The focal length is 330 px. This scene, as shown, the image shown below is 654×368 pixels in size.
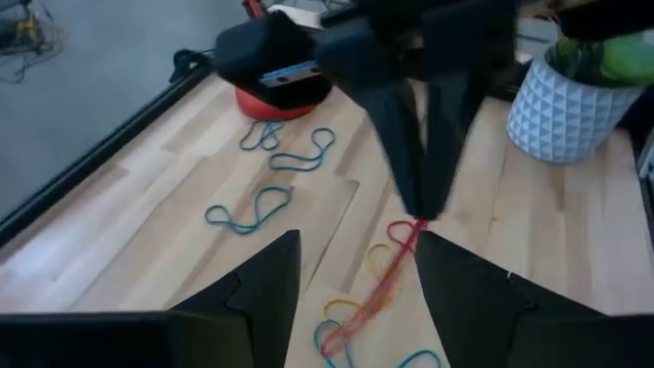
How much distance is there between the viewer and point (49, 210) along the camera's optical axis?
0.432 meters

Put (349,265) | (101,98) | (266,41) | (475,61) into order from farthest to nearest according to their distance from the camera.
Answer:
1. (101,98)
2. (349,265)
3. (266,41)
4. (475,61)

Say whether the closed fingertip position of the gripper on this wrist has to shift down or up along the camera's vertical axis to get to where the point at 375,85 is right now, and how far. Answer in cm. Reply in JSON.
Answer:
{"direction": "up", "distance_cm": 6.2}

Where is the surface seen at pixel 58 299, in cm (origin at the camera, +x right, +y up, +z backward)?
(-29.5, -12.0, -35.7)

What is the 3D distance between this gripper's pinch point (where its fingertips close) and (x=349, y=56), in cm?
7.7

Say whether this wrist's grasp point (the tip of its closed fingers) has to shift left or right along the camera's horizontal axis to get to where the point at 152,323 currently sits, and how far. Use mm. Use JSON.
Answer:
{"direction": "left", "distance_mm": 29}

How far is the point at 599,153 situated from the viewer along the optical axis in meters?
0.521

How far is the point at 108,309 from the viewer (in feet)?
1.153

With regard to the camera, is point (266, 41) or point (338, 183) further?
point (338, 183)

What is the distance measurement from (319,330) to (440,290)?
11.20 inches

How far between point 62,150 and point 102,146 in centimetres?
160.0

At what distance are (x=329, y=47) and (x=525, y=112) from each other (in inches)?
17.75

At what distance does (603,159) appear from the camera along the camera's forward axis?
1.683ft

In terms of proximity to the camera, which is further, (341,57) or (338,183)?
(338,183)

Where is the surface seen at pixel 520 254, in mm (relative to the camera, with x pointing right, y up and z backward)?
(234, -80, -403)

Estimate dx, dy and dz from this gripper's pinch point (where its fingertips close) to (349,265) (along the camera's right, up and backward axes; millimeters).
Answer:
(14, -71, -280)

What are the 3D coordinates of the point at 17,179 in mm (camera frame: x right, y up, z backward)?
(-1477, 43, -1552)

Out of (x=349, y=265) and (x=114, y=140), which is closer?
(x=349, y=265)

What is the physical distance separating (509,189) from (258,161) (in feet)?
1.205

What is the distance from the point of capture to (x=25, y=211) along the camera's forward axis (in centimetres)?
41.8

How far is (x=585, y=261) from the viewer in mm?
399

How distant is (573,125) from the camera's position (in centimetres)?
43.4

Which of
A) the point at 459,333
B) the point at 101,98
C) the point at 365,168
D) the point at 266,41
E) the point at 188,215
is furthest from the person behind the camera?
the point at 101,98

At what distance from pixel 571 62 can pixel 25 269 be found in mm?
715

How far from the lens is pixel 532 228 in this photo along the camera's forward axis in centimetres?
42.8

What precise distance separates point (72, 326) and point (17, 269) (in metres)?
0.486

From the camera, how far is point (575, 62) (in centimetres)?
41.9
